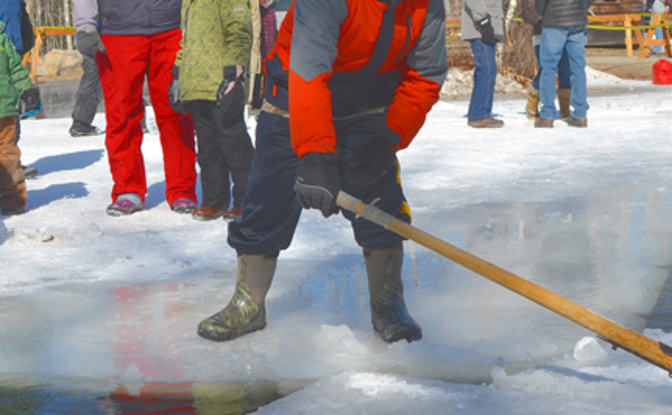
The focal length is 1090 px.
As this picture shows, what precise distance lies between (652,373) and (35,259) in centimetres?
301

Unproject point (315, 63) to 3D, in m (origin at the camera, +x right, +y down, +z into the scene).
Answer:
(-0.06, -0.42, 3.15)

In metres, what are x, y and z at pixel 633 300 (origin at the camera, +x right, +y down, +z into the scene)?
(1.10, 0.34, 4.00)

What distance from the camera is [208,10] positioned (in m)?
5.90

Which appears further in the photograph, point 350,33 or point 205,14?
point 205,14

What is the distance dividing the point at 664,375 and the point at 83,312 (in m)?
2.11

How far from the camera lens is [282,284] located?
4.45 metres

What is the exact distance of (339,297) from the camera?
4.21m

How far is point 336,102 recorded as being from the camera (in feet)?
11.4

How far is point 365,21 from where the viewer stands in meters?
3.24

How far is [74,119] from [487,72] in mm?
4042

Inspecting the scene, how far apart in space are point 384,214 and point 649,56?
2308 cm

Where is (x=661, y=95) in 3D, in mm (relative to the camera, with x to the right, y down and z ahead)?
(4645, -1590, 15458)

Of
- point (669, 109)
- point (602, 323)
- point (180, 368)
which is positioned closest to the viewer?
point (602, 323)

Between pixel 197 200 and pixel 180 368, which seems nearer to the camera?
pixel 180 368

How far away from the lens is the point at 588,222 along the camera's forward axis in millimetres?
5595

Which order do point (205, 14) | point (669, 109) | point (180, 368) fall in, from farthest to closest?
point (669, 109)
point (205, 14)
point (180, 368)

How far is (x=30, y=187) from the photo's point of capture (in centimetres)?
737

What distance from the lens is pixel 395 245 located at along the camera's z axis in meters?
3.66

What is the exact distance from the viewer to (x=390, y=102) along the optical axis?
3.55 m

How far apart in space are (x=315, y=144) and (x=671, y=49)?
22241mm

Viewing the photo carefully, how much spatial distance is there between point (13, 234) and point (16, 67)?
113 cm

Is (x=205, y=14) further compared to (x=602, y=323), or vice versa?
(x=205, y=14)
